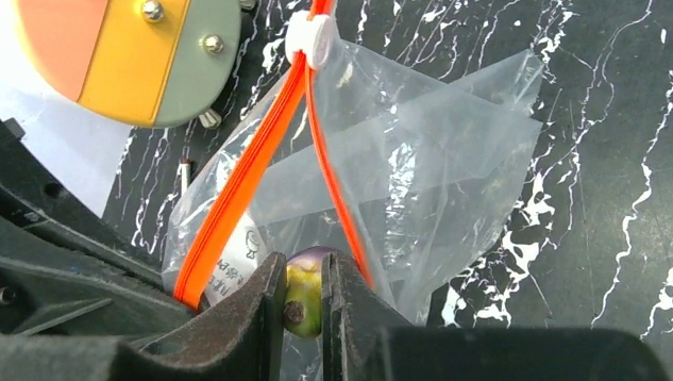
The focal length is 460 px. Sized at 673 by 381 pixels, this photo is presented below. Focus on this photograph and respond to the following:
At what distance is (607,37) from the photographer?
33.6 centimetres

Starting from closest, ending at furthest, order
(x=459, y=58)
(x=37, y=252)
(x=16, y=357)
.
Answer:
(x=16, y=357) < (x=37, y=252) < (x=459, y=58)

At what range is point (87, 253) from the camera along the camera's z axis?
180 mm

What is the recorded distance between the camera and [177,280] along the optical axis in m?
0.172

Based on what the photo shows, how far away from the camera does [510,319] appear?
13.22 inches

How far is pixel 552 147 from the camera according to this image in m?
0.343

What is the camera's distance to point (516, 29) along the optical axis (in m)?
0.379

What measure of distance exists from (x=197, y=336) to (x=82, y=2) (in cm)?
44.6

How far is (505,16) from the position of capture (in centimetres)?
38.7

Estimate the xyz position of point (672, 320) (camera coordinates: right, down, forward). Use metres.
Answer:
(0.207, 0.080, 0.280)

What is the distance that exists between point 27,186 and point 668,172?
1.172ft

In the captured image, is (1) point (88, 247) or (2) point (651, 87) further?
(2) point (651, 87)

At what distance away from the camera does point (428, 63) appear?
0.421 metres

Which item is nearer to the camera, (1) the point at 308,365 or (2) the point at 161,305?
(2) the point at 161,305

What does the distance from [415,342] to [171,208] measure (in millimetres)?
622

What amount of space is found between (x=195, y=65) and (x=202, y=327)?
0.485 meters

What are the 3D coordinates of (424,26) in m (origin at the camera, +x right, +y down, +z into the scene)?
(0.082, -0.152, 0.432)
